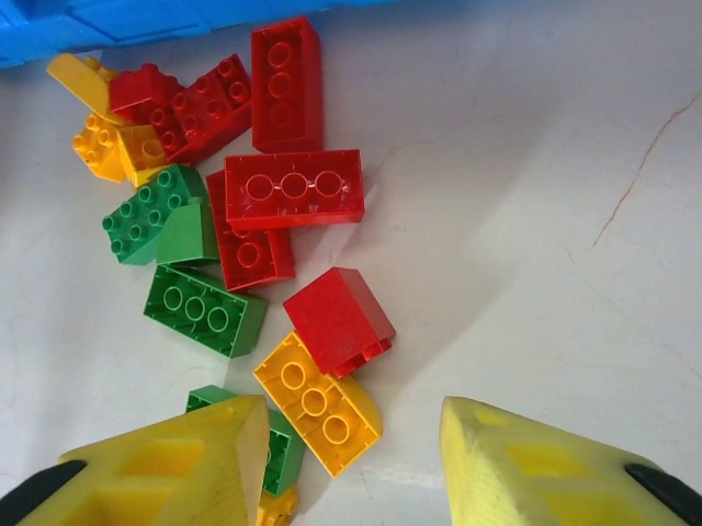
Judging by the image, how wide do you think the red brick located at (338, 320) is?
=> ~1.6 inches
Does the yellow brick located at (318, 403) measure wider than 0.71 inches across? (Y/N)
=> Y
I'd like the real length of the yellow brick located at (318, 403), please.
=> ~2.5 inches
